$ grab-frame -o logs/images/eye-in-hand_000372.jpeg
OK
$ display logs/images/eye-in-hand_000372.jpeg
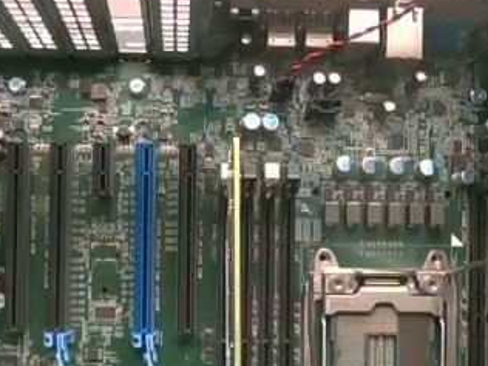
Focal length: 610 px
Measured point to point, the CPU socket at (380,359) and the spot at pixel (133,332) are 121 mm apart.
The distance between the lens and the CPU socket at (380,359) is 294 mm.
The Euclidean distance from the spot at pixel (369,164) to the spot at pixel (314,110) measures 37 mm.
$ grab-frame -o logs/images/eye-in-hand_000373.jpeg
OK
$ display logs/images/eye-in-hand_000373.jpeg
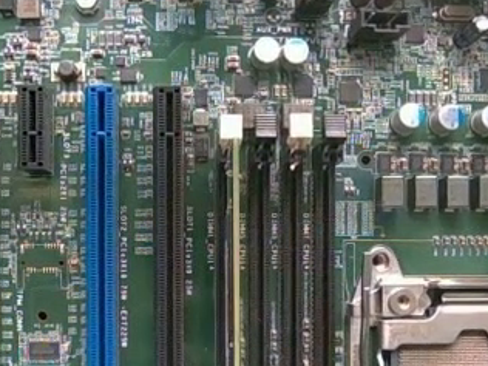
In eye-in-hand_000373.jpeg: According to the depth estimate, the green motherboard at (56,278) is 185 mm from the camera.
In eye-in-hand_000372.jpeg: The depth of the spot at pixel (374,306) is 296 mm.
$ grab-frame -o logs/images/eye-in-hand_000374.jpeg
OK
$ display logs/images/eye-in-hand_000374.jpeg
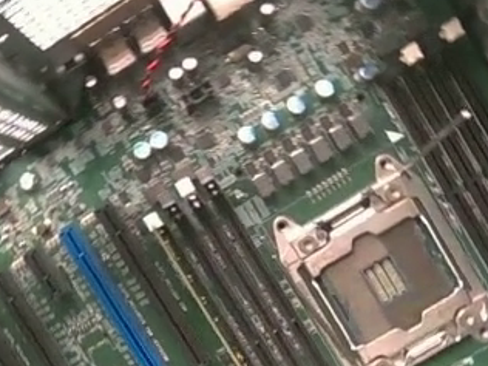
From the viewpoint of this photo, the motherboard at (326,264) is 287 mm away.
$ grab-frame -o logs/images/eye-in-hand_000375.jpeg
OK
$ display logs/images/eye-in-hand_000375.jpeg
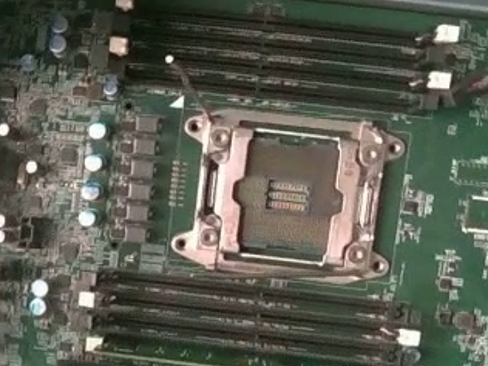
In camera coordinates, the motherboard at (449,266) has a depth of 294 mm.
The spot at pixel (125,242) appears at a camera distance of 290 mm.
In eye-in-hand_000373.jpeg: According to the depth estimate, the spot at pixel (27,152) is 181 mm from the camera.
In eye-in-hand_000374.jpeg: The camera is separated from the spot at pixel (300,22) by 296 mm.
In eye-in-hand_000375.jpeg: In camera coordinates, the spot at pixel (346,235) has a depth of 287 mm.
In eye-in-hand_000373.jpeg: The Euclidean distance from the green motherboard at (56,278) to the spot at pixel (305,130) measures 88 mm.
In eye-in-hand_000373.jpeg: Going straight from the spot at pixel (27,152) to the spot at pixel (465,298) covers 144 mm.
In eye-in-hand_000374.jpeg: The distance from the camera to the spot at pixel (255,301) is 286 mm.
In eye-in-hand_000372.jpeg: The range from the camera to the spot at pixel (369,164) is 302 mm.
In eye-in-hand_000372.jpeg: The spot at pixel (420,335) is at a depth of 298 mm.
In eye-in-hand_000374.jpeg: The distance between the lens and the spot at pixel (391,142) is 296 mm.
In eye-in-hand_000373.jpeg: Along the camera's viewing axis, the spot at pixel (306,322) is 190 mm out.
